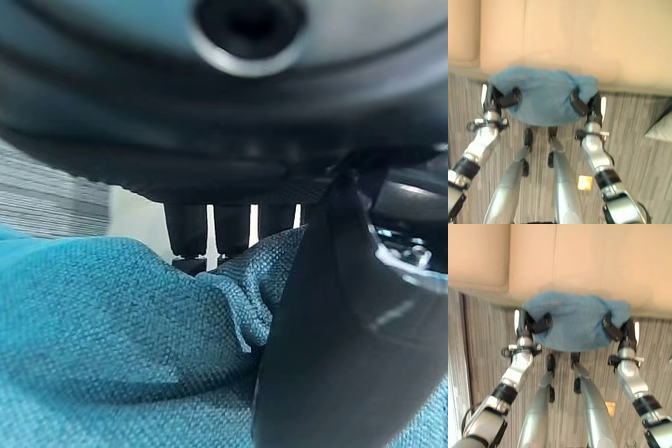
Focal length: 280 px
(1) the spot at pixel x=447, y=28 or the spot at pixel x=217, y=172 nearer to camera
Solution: The spot at pixel x=447, y=28.
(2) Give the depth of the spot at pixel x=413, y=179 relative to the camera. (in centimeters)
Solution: 5.9 centimeters.
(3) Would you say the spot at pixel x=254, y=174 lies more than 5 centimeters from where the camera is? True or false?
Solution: True.
